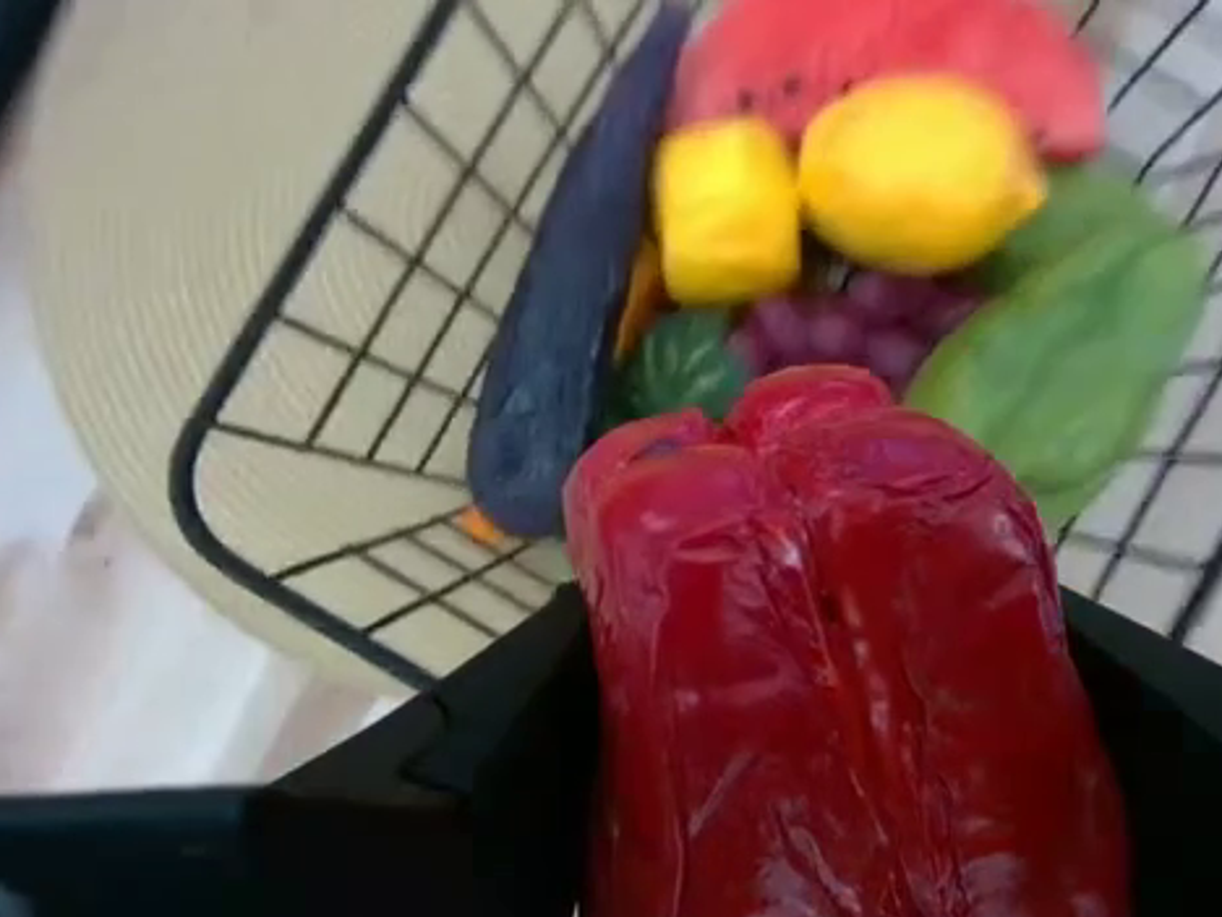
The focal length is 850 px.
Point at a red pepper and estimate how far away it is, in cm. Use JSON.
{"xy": [860, 792], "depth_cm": 6.9}
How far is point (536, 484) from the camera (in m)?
0.246
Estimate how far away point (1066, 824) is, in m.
0.074
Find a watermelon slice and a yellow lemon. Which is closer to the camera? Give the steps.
Watermelon slice: at (779, 56), depth: about 26.2 cm
Yellow lemon: at (923, 184), depth: about 23.3 cm
Depths: 23.3 < 26.2
Closer: yellow lemon
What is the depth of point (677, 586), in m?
0.074
